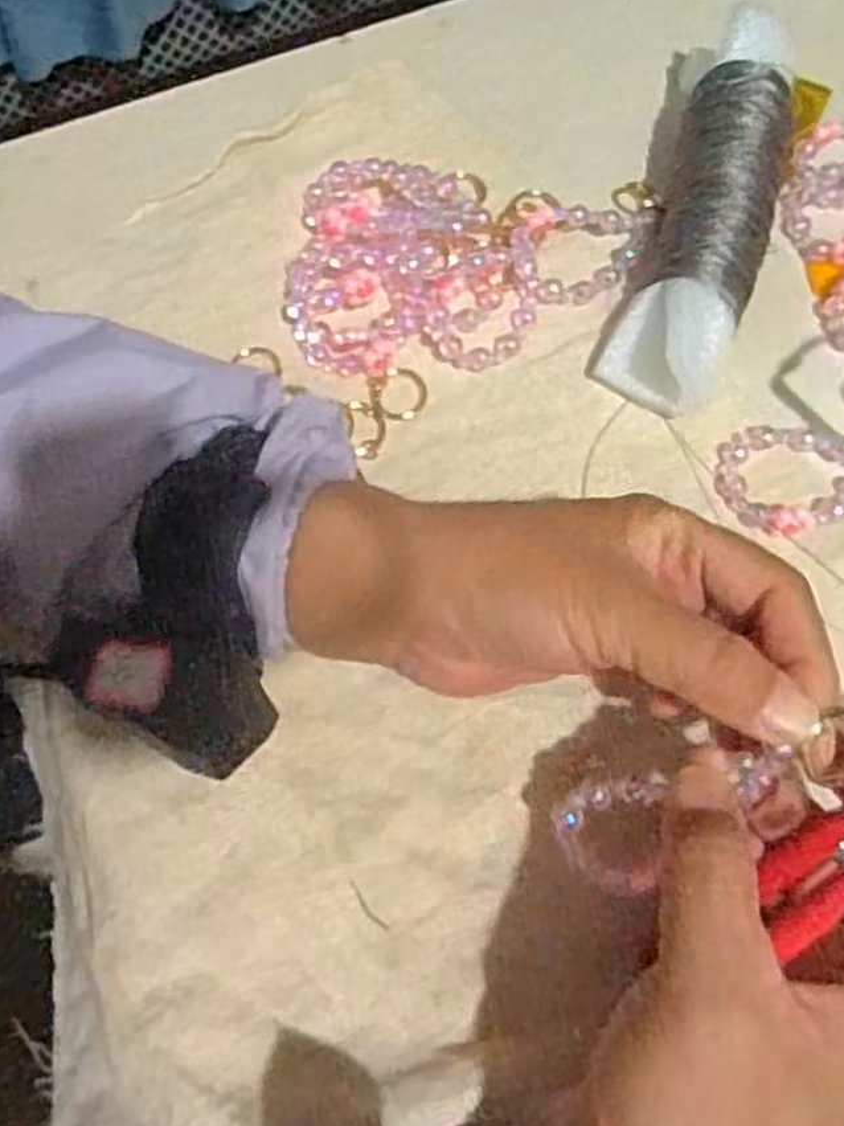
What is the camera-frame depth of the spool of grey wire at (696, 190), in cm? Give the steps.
Edges: (777, 18), (639, 406)
True size parallel to the image plane ≈ 17.1 cm
Size in pixels = sqrt((777 - 639)^2 + (406 - 18)^2) = 412 px
Focal length ≈ 940 px
Depth = focal length * true size / size in pixels = 940 * 17.1 / 412 = 39.0 cm
